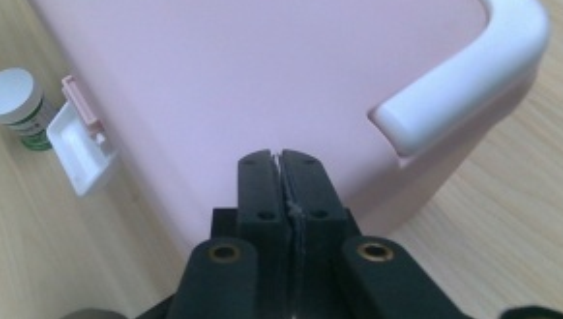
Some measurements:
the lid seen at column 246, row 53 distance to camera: 146 millimetres
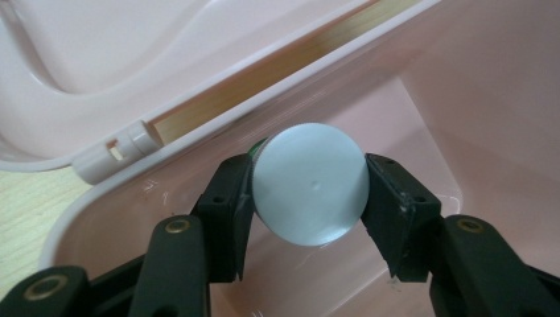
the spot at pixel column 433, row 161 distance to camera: 236 millimetres
